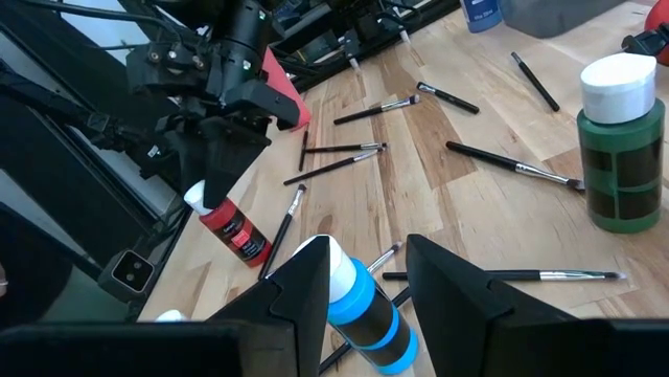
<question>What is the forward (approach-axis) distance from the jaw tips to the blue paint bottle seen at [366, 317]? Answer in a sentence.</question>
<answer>Ignoring sideways offset, the blue paint bottle seen at [366, 317] is ahead of the fingertips along the gripper's axis by 43 millimetres.</answer>
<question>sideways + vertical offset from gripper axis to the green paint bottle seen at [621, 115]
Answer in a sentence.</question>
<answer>To center the green paint bottle seen at [621, 115] on the tool axis, the gripper moves 119 millimetres right and 33 millimetres up.</answer>
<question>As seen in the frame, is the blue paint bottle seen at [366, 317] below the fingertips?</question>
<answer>Yes.</answer>
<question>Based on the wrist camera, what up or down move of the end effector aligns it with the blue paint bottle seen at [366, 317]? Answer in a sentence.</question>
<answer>In the wrist camera image, the vertical offset of the blue paint bottle seen at [366, 317] from the gripper's pointing line is 67 millimetres down.</answer>
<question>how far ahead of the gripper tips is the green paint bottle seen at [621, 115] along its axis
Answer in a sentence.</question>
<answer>Only counting the approach direction, the green paint bottle seen at [621, 115] is forward of the fingertip plane by 62 millimetres.</answer>
